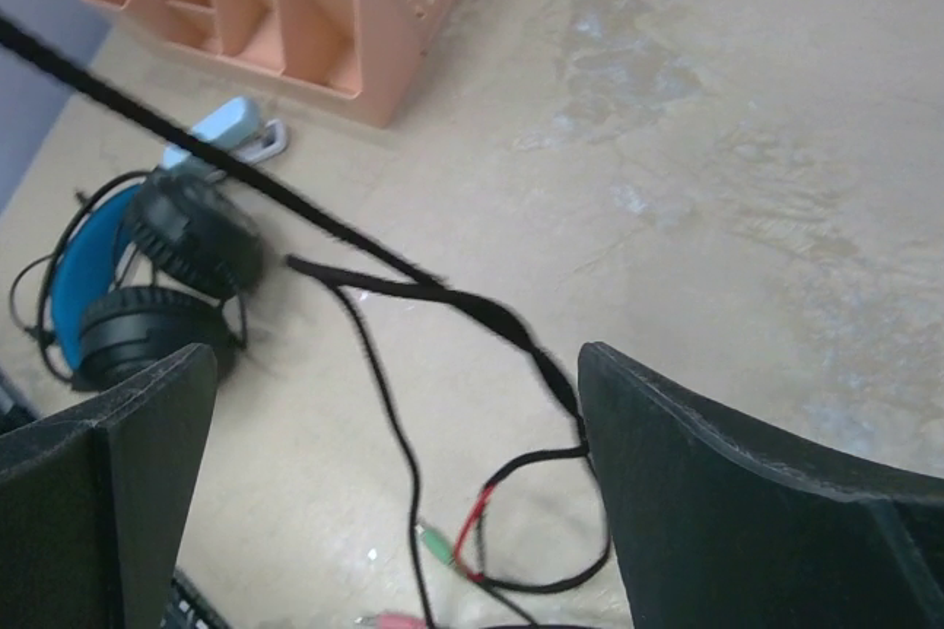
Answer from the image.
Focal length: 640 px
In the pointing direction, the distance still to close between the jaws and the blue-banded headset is 150 mm.
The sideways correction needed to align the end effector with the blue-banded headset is 177 mm to the left.
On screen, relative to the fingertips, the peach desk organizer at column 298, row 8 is higher.
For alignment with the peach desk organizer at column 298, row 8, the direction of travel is left.
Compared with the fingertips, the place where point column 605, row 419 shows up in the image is lower.
